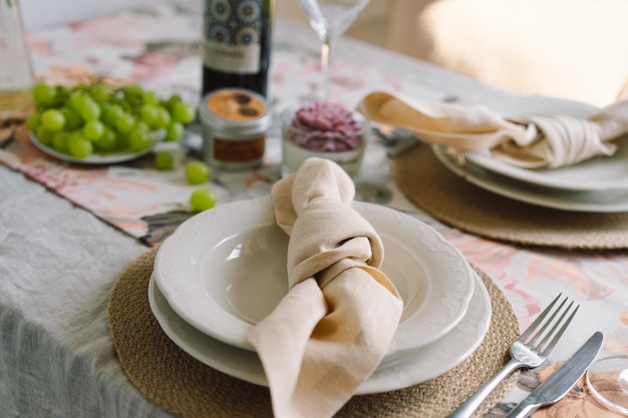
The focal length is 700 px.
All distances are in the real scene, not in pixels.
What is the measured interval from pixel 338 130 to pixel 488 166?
0.61 ft

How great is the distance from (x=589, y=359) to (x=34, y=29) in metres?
1.15

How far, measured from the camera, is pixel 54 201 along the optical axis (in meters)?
0.81

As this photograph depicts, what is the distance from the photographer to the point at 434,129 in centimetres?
88

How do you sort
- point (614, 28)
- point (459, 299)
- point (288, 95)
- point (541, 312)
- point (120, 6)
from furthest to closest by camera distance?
point (614, 28)
point (120, 6)
point (288, 95)
point (541, 312)
point (459, 299)

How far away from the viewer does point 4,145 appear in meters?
0.92

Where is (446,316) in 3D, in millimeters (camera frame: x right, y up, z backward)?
(104, -84, -546)

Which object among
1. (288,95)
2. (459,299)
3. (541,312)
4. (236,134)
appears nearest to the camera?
(459,299)

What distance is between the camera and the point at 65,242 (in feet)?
2.40

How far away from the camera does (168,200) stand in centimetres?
83

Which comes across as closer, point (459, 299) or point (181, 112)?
point (459, 299)

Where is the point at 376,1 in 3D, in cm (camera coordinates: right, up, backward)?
(32, 104, -352)

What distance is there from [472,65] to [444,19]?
0.17 metres

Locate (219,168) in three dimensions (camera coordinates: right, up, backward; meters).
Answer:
(-0.12, 0.05, -0.92)

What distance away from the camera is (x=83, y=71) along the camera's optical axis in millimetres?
1147

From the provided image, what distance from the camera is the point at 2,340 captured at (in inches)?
25.0

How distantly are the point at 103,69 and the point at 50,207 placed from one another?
0.44 metres

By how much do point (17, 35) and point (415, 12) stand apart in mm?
1474

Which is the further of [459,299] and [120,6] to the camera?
[120,6]

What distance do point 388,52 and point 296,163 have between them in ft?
1.85

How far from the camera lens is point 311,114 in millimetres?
866

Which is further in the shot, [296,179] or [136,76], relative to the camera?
[136,76]

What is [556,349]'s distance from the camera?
0.62m
